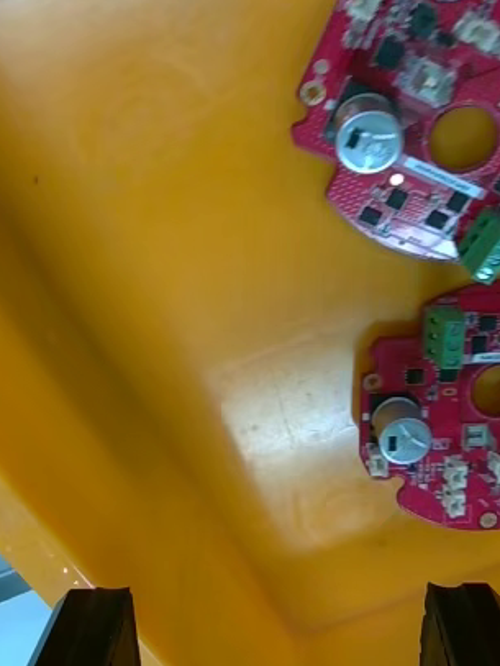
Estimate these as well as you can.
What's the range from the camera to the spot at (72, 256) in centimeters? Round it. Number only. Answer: 19
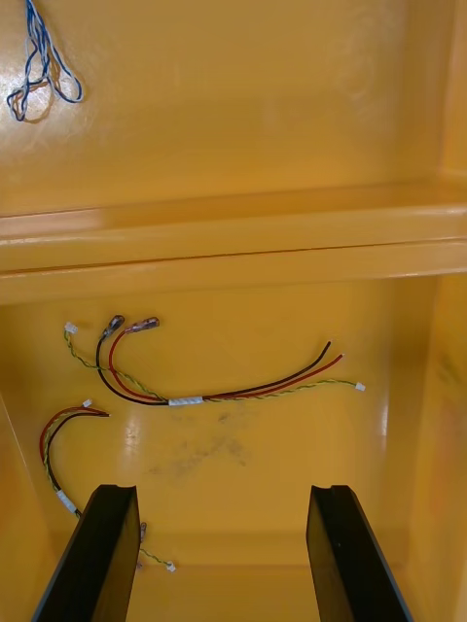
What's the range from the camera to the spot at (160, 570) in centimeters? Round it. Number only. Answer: 33
